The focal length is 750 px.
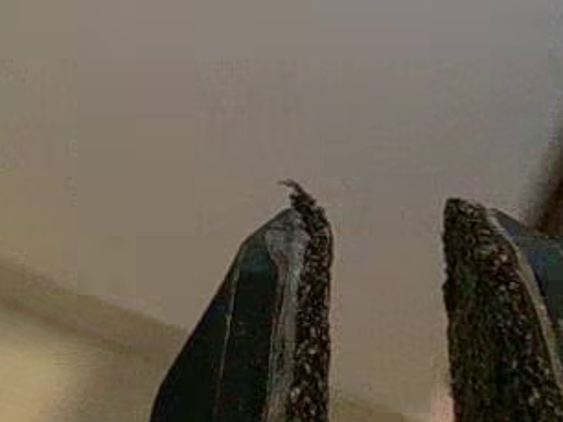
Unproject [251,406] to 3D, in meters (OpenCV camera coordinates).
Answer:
(-0.003, 0.018, 0.073)

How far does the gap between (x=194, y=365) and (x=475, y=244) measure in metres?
0.04

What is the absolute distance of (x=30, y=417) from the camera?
0.86 meters

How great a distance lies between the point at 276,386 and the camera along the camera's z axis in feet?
0.25

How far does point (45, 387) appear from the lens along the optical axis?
88.0cm

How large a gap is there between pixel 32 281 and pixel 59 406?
147 millimetres

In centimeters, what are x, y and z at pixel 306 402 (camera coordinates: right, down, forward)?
(0.3, 1.9, 7.5)

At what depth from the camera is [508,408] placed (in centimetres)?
7.7

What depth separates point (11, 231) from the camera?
2.815 feet

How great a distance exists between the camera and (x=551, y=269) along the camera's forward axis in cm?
8.6

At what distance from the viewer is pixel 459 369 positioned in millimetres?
98

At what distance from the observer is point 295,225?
101 millimetres

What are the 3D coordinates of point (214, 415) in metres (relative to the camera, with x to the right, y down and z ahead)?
(-0.006, 0.019, 0.073)

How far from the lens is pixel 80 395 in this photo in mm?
881
